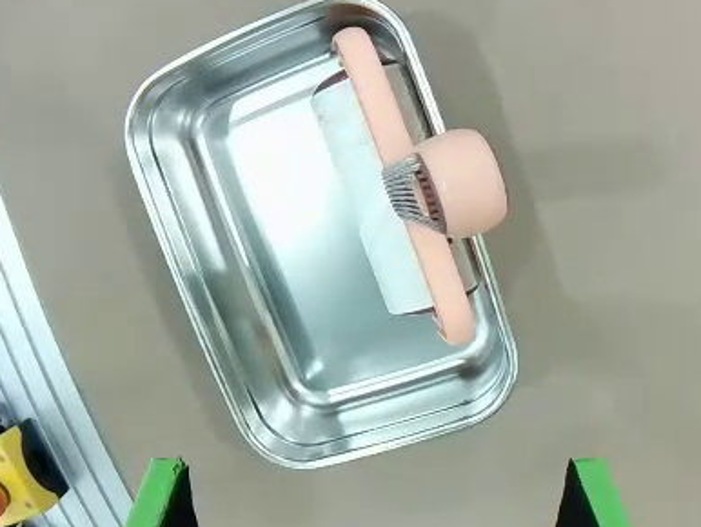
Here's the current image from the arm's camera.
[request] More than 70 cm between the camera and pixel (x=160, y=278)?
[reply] no
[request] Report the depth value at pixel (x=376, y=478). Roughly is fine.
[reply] approximately 34 cm
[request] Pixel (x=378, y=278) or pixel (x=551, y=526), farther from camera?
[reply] pixel (x=551, y=526)
